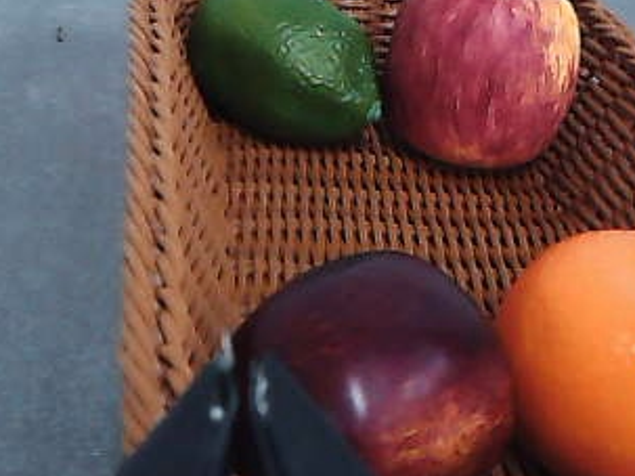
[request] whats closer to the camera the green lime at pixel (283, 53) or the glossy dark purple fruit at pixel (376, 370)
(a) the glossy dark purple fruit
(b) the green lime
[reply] (a) the glossy dark purple fruit
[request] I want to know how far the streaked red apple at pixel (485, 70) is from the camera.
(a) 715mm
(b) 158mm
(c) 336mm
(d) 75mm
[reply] (c) 336mm
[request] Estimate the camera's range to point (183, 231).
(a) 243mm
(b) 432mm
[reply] (a) 243mm
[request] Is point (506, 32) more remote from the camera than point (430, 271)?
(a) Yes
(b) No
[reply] (a) Yes
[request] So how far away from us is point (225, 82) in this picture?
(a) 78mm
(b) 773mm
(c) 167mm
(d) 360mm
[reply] (d) 360mm
